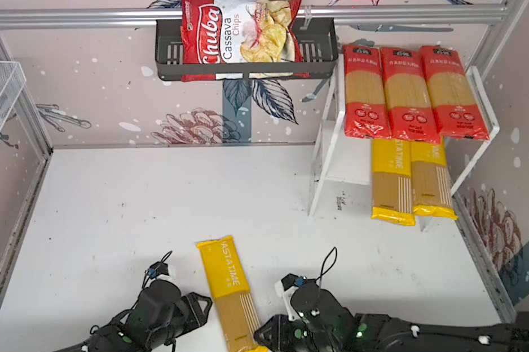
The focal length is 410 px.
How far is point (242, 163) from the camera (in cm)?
126.1
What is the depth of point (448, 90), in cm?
84.4
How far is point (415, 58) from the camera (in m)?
0.921
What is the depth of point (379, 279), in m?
0.978
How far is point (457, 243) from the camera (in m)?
1.033
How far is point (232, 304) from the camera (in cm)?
89.4
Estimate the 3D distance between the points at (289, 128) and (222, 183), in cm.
28.5
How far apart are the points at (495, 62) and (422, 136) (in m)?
0.458
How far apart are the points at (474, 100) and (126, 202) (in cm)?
84.3
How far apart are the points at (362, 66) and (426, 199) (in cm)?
31.6
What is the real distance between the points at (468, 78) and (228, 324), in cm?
74.1
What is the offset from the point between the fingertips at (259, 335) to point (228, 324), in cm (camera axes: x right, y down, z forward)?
-6.4, -1.1, 3.3
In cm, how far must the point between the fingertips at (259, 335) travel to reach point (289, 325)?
10.3
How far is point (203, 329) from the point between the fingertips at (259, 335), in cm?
12.2
